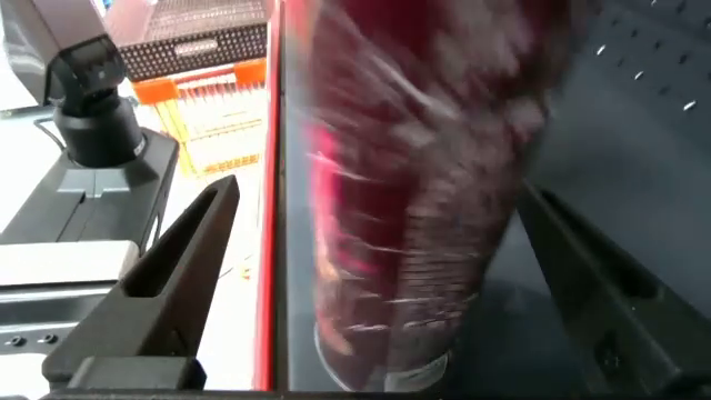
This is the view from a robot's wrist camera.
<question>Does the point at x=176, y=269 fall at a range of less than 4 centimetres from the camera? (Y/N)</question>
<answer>N.</answer>
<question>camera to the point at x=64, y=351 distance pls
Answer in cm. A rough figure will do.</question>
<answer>Looks like 7 centimetres.</answer>
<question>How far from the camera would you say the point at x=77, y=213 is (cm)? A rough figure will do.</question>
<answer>Close to 40 centimetres.</answer>
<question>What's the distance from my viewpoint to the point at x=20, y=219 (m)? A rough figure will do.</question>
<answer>0.38 metres from the camera.</answer>
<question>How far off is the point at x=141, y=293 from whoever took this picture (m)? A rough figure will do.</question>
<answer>Maybe 0.08 metres.</answer>
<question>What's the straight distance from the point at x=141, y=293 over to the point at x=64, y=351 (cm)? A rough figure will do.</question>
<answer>Close to 2 centimetres.</answer>
